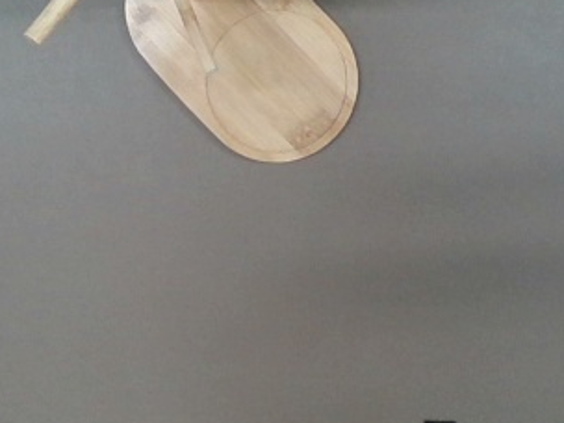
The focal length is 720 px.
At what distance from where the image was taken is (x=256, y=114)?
1.999 ft

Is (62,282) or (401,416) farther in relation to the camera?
(401,416)

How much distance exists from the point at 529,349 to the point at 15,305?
464mm

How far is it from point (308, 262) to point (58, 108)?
0.255m

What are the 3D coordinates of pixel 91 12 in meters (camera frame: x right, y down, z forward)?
(-0.161, -0.168, 0.596)

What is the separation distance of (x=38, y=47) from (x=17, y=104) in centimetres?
5.2

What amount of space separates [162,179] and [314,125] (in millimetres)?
139

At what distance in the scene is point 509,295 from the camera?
25.91 inches

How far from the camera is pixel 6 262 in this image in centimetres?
62.1

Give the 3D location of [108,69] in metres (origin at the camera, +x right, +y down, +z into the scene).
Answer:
(-0.148, -0.121, 0.604)

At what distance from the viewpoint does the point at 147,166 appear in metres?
0.618

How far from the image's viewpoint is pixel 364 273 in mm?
645

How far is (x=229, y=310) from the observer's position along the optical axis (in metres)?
0.642

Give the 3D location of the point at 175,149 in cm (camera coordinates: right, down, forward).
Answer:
(-9.2, -5.4, 61.8)

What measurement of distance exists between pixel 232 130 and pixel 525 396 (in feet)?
1.190

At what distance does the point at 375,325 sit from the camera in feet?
2.143

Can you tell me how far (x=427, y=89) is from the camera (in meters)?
0.626

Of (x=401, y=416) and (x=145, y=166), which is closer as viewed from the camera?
(x=145, y=166)

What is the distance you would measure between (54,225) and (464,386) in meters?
0.396

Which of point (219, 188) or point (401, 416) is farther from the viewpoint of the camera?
point (401, 416)

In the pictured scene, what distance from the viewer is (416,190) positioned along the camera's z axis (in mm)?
638
